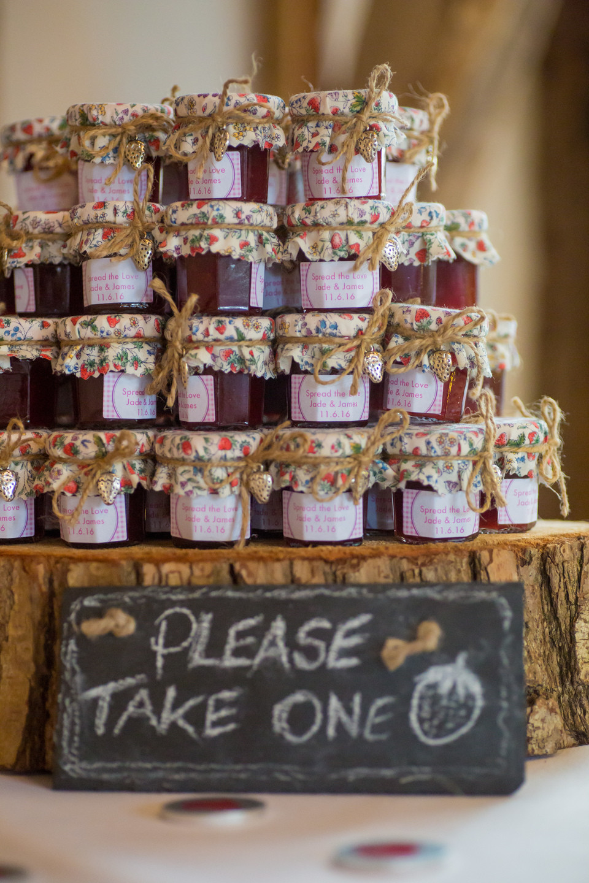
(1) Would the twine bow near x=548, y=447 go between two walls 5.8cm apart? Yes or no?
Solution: Yes.
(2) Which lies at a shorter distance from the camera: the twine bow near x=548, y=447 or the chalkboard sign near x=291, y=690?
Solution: The chalkboard sign.
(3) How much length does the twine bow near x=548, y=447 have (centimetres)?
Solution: 5.7cm.
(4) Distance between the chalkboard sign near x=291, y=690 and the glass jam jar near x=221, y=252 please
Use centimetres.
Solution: 19.2cm.
